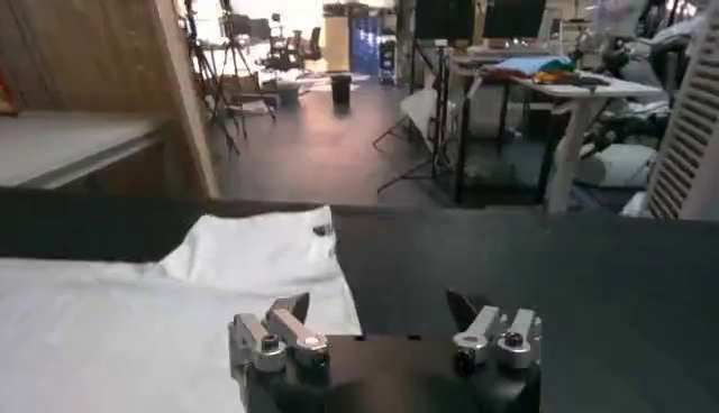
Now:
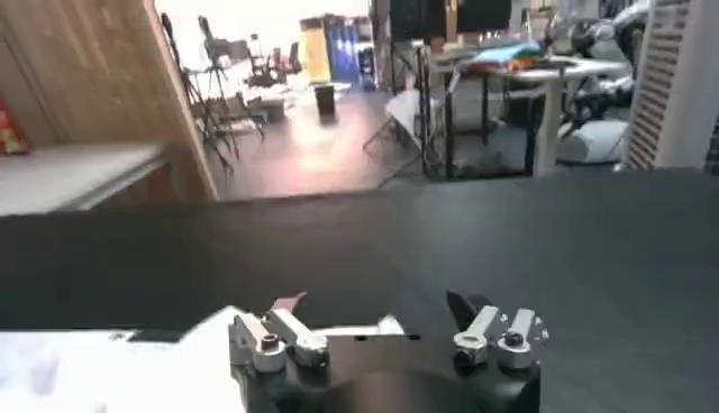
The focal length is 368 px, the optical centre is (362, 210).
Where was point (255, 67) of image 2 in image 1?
[274, 49]
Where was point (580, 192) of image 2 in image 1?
[612, 243]
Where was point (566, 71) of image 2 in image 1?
[596, 90]
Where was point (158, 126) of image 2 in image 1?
[157, 102]
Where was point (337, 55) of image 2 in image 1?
[358, 45]
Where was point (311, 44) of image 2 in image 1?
[333, 31]
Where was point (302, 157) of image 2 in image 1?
[310, 147]
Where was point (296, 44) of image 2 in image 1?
[317, 29]
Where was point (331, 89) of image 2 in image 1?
[349, 79]
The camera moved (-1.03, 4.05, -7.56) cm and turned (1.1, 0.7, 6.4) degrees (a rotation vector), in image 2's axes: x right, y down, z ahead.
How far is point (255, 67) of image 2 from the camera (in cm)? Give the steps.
In image 1: (274, 49)
Lens distortion: small
With the camera's turn undone = (274, 49) rotated by (-1.1, -0.7, -6.4) degrees = (253, 68)
Disparity in x = 253 - 255 = -2 px, too small to triangulate
Depth: about 567.9 cm
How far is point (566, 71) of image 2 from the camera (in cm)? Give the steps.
In image 1: (596, 90)
Lens distortion: small
With the camera's turn undone = (596, 90) rotated by (-1.1, -0.7, -6.4) degrees = (574, 74)
Disparity in x = 574 - 566 = 8 px, too small to triangulate
Depth: about 133.8 cm
